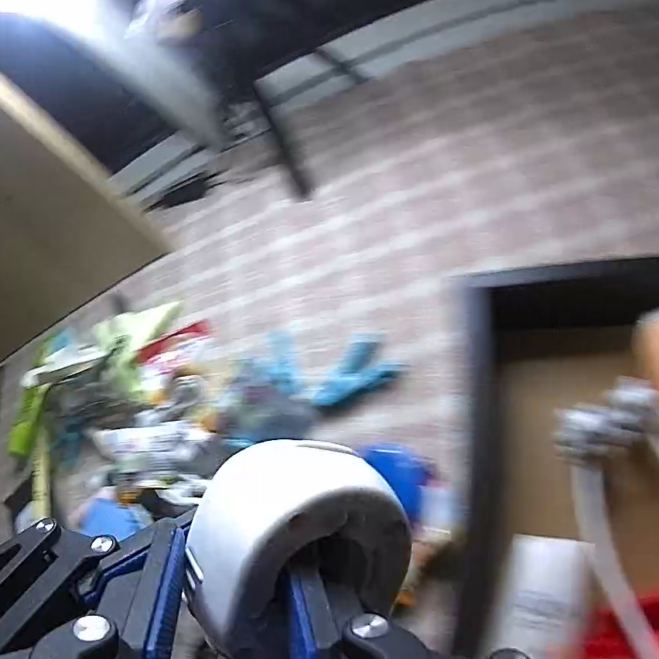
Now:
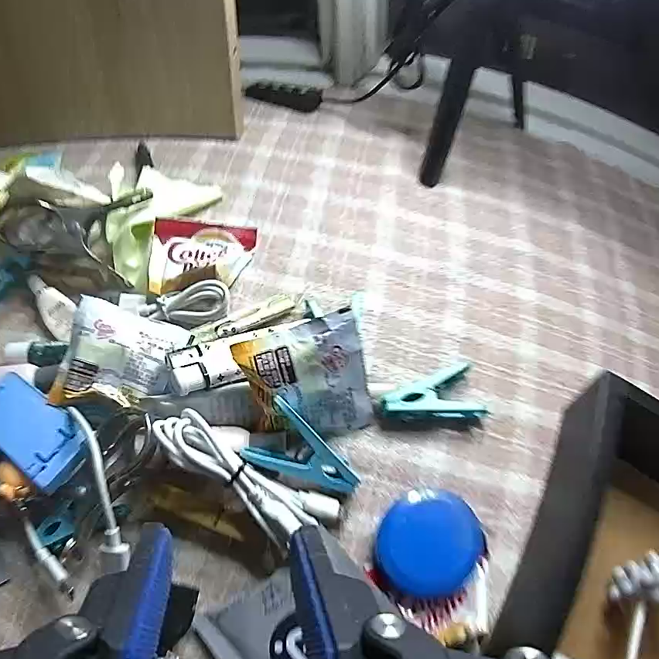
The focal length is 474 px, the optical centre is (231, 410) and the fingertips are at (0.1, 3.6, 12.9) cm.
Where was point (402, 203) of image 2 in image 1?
[292, 229]
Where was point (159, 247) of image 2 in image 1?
[149, 368]
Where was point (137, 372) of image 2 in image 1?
[158, 464]
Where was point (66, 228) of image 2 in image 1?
[89, 387]
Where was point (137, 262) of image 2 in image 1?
[138, 387]
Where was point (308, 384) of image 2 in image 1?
[247, 421]
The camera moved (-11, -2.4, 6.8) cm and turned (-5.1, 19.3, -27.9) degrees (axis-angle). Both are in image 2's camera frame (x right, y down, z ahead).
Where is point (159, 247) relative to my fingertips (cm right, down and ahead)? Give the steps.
In image 1: (149, 368)
Lens distortion: small
With the camera's turn undone = (149, 368) rotated by (5.1, -19.3, 27.9) degrees = (17, 239)
Shift in x = 17 − 159 = -142 px
Pixels from centre = 17 − 231 = -214 px
Depth = (focal length × move right − pixels from centre × move ahead) / shift = (474 × (-11) − (-214) × 6.8) / (-142) = (-5214 − (-1455.2)) / (-142) = -3758.8 / (-142) = 26.5 cm
Right of the camera ≈ -4.2 cm
Down from the camera ≈ -9.6 cm
Offset = (right, down, depth) − fingertips = (-4.2, -9.6, 26.5) − (0.1, 3.6, 12.9) = (-4.3, -13.2, 13.6) cm
Would the fingertips close on that exact spot? no
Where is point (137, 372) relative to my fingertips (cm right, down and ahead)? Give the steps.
In image 1: (158, 464)
Lens distortion: small
With the camera's turn undone = (158, 464) rotated by (5.1, -19.3, 27.9) degrees = (-24, 340)
Shift in x = -24 − 137 = -161 px
Pixels from centre = -24 − 231 = -255 px
Depth = (focal length × move right − pixels from centre × move ahead) / shift = (474 × (-11) − (-255) × 6.8) / (-161) = (-5214 − (-1734)) / (-161) = -3480 / (-161) = 21.6 cm
Right of the camera = (x − centre x) × depth / focal length = (137 − 231) × 21.6 / 474 = -4.3 cm
Down from the camera = (y − centre y) × depth / focal length = (372 − 410) × 21.6 / 474 = -1.7 cm
Offset = (right, down, depth) − fingertips = (-4.3, -1.7, 21.6) − (0.1, 3.6, 12.9) = (-4.4, -5.3, 8.7) cm
Would the fingertips close on that exact spot? no
